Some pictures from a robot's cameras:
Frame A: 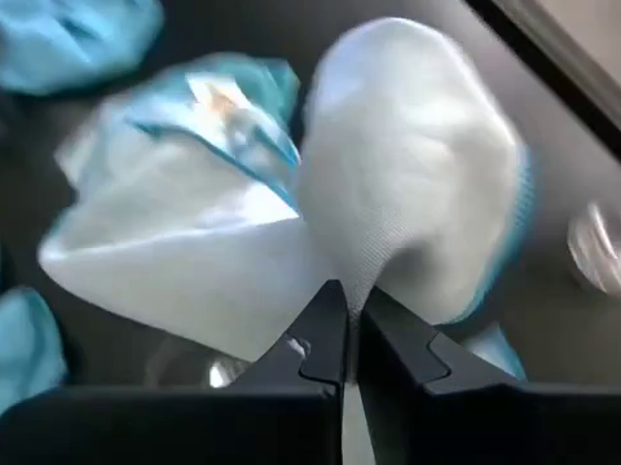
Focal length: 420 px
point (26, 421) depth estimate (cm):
3.5
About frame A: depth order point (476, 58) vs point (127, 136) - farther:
point (476, 58)
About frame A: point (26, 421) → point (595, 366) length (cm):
44.5
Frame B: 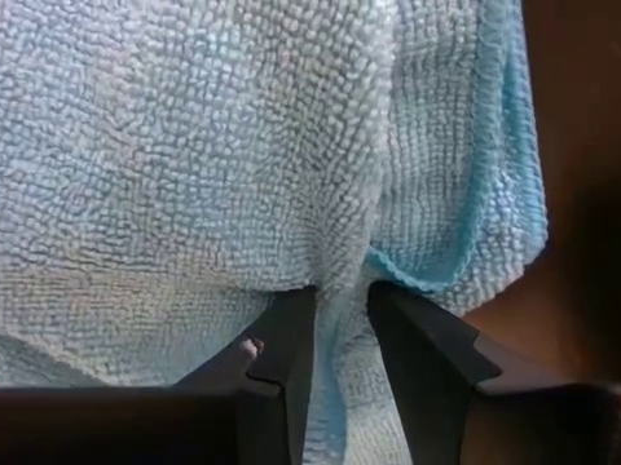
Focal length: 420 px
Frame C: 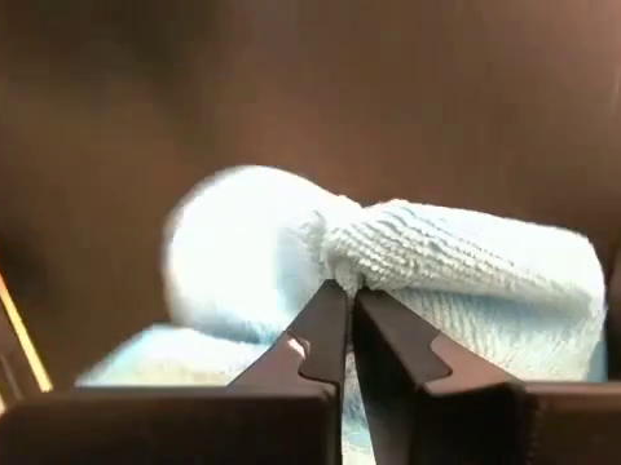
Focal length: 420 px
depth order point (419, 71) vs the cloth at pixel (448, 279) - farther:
point (419, 71)
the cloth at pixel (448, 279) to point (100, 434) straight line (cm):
8.1
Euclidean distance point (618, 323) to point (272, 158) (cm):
15.5
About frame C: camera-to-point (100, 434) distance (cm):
3.6
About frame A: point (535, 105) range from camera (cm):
45.9
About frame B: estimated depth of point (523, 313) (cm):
10.5
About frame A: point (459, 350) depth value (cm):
6.9
